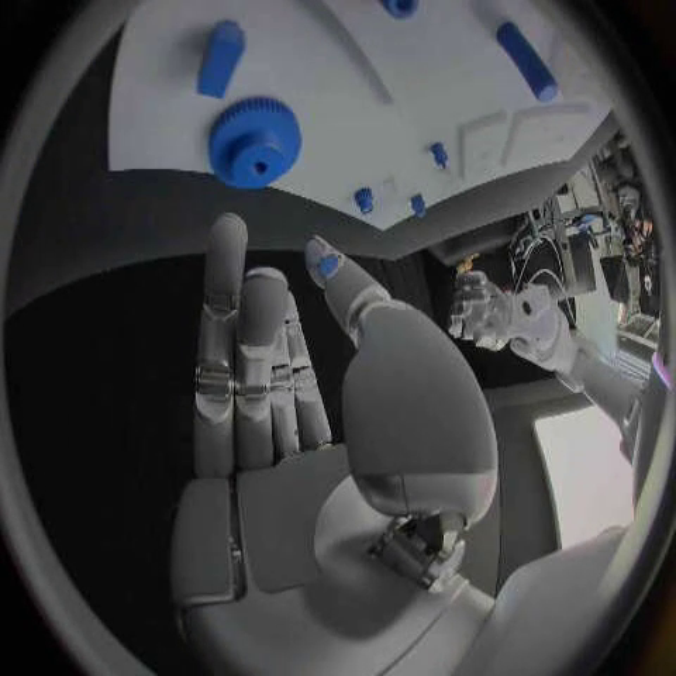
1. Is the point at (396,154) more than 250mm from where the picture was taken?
No.
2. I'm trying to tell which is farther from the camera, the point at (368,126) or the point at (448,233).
point at (448,233)
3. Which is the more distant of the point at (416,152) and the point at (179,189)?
point at (416,152)
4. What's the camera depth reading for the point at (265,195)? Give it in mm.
159
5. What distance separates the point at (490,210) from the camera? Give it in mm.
369
